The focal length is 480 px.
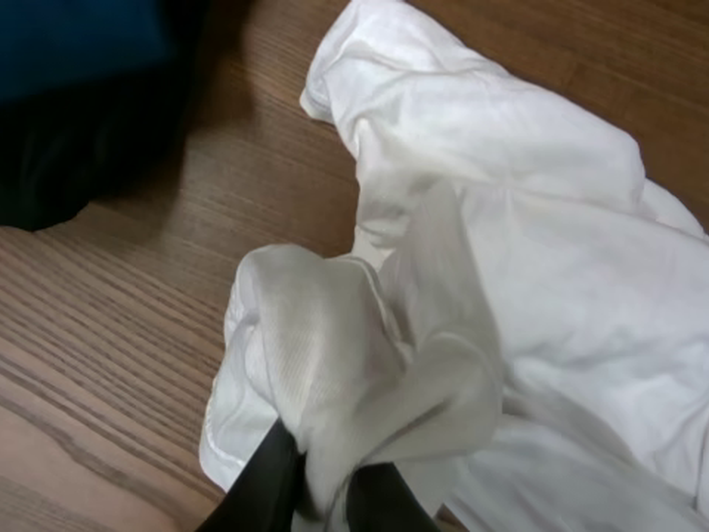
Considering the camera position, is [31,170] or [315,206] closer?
[31,170]

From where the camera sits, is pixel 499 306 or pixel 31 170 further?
pixel 499 306

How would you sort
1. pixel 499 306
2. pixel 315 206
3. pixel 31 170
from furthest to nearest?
pixel 315 206 > pixel 499 306 > pixel 31 170

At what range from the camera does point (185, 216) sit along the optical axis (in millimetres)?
278

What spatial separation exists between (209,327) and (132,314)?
0.154ft

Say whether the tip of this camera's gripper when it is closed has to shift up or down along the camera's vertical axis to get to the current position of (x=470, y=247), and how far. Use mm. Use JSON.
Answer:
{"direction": "up", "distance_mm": 44}

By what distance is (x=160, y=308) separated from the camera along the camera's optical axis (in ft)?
0.912

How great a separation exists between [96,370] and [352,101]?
0.218 m

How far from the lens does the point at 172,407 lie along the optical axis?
0.915 ft

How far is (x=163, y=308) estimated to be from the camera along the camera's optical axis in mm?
278

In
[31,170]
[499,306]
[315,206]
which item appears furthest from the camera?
[315,206]

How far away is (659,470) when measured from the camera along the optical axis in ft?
0.911

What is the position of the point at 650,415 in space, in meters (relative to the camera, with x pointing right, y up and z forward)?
(0.165, -0.084, 0.276)

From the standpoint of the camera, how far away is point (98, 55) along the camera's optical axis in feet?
0.651

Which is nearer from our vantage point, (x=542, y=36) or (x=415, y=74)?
(x=415, y=74)

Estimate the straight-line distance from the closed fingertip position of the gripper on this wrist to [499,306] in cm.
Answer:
18.5

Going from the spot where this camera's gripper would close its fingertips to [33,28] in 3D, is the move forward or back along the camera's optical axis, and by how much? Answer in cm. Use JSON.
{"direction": "forward", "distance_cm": 8.8}

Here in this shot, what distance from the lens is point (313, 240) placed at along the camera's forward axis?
11.06 inches

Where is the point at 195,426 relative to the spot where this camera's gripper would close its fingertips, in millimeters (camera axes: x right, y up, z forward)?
(-88, -62, 185)

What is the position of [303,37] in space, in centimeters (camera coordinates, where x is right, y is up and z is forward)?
(-3.0, 13.4, 28.0)

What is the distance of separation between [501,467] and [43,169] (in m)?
0.279

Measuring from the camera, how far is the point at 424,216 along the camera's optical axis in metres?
0.260

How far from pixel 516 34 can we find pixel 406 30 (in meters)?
0.067

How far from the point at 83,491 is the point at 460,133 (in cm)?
30.5

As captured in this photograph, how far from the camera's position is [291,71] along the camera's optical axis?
0.280 m

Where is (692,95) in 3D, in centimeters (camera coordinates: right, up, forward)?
(19.6, 10.0, 29.0)

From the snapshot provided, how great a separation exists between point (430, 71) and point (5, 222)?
23.1 centimetres
